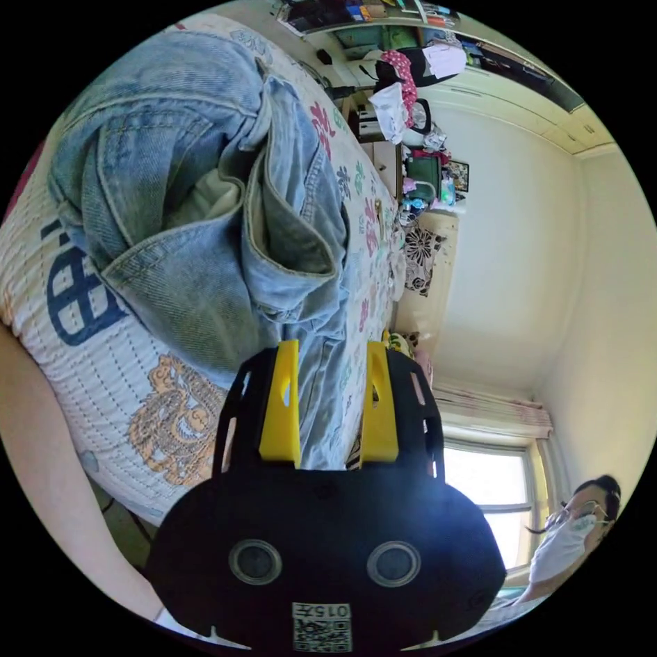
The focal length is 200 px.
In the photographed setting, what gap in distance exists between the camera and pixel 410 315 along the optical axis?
222.0 centimetres

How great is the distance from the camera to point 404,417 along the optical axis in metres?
0.070

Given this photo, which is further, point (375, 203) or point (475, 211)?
point (475, 211)

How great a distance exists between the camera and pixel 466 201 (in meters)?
1.580

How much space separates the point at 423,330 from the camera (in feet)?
7.414

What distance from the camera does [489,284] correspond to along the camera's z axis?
5.950 feet

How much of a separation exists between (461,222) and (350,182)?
6.828 feet

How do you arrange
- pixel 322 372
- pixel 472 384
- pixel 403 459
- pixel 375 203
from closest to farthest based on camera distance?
pixel 403 459 → pixel 322 372 → pixel 375 203 → pixel 472 384

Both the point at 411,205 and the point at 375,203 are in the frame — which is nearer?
the point at 375,203

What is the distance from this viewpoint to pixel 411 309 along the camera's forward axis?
7.165 ft

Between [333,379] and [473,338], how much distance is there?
250.6cm

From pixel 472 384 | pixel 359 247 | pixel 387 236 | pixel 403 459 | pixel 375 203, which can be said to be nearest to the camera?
pixel 403 459

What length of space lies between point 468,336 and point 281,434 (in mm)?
2749

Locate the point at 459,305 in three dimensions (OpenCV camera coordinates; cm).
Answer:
(158.8, -29.0, 204.5)

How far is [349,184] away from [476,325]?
2.458 metres

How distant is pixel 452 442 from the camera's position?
175.7 centimetres

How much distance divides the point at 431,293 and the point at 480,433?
5.756 feet

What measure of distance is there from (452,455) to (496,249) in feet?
7.912

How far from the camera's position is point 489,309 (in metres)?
1.905

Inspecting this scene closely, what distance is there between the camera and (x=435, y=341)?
2272mm

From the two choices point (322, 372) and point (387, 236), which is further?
point (387, 236)

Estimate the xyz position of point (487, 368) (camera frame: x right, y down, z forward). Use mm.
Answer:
(2207, 538, 2133)

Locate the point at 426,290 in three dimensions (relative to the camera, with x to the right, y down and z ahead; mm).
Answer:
(1044, -406, 1914)
